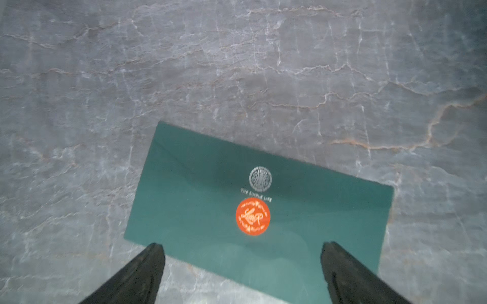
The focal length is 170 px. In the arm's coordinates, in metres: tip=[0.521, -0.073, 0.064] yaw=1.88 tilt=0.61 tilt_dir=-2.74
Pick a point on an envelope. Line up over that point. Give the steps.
Envelope: pixel (242, 210)
Spot straight below the gripper: (245, 222)
Error right in the image ≈ -0.002 m
Error up in the image ≈ 0.009 m
Image right, in the arm's axes = (cos(yaw), sin(yaw)) = (cos(1.88), sin(1.88)) = (-0.304, 0.953)
Image up, in the arm's axes = (-sin(yaw), cos(yaw)) = (-0.953, -0.304)
Move = error right * image right + error up * image up = -0.002 * (-0.304, 0.953) + 0.009 * (-0.953, -0.304) = (-0.008, -0.005) m
Goal = tip + move = (0.521, -0.073) + (-0.008, -0.005) = (0.513, -0.078) m
Distance to move = sqrt((-0.008)^2 + (-0.005)^2) = 0.009 m
Already lined up (within 0.02 m)? 0.009 < 0.02, so yes
